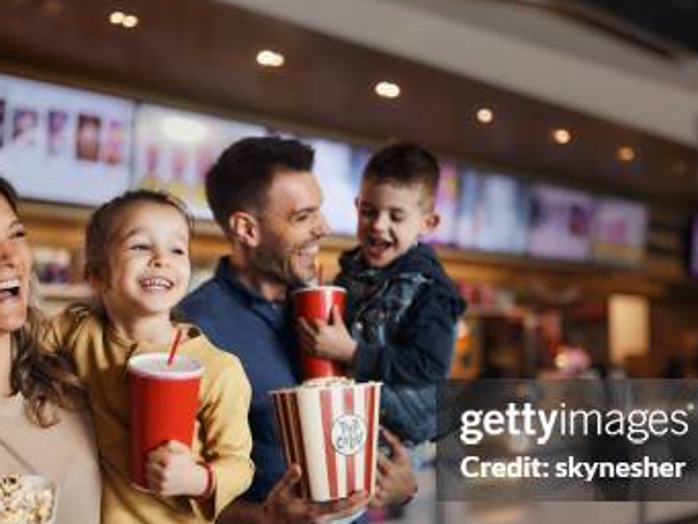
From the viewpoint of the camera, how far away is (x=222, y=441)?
1.29 meters

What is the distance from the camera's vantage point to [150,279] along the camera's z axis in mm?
1298

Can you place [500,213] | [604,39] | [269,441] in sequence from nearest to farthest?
[269,441] < [604,39] < [500,213]

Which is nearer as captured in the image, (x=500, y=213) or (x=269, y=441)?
(x=269, y=441)

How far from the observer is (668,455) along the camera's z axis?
2035 mm

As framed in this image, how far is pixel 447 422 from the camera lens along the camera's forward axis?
6.11 feet

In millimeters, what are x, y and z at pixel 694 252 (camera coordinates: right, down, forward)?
(3388, -86, 9798)

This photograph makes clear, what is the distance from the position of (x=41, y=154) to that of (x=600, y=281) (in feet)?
19.4

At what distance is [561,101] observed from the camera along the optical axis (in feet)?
19.3

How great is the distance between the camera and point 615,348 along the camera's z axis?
33.0 feet

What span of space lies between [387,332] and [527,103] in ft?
14.0

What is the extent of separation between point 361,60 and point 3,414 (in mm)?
3928

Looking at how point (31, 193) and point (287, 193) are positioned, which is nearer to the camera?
point (287, 193)

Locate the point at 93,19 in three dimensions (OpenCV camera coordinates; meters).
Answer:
(-1.12, -1.06, 4.34)

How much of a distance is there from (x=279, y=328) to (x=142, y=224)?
37cm

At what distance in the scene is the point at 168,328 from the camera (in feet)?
4.44

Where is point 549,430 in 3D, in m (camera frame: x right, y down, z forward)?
(0.38, 0.32, 1.88)

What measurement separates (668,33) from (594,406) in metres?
5.21

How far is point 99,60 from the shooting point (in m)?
4.99

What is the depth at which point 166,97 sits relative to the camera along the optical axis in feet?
18.4

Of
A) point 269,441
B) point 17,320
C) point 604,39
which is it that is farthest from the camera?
point 604,39

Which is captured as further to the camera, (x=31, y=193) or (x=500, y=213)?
(x=500, y=213)

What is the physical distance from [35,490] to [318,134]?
540cm
